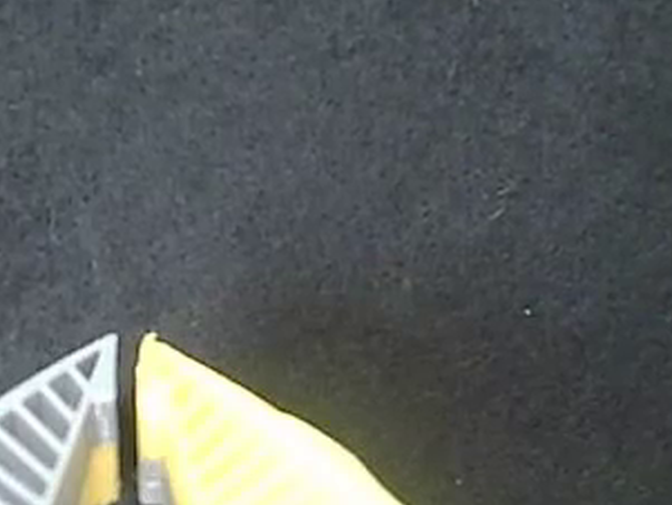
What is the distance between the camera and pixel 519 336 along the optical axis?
0.520 ft

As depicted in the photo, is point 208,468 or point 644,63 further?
point 644,63

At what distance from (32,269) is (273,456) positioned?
0.061 meters

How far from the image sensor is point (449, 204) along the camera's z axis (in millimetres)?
156

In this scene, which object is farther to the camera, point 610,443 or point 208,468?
point 610,443

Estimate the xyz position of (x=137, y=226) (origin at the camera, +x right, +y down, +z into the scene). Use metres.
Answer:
(-0.030, -0.004, 0.150)

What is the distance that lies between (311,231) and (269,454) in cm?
5.4

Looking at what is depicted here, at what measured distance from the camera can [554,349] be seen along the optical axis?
159mm

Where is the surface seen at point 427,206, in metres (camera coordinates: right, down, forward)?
(0.014, -0.007, 0.156)

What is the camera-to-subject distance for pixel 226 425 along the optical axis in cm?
11.2

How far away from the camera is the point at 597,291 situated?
0.160m

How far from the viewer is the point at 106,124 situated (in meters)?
0.149

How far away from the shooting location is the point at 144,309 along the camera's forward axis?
0.151 m

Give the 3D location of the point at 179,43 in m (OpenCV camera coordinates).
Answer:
(-0.023, -0.031, 0.150)

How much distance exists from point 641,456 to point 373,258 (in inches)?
1.95

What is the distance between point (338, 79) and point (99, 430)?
6.6 centimetres

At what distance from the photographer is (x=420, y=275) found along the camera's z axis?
15.6cm

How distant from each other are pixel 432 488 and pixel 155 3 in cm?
8.4

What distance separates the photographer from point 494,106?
156 millimetres

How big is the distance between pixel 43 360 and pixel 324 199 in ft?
0.160
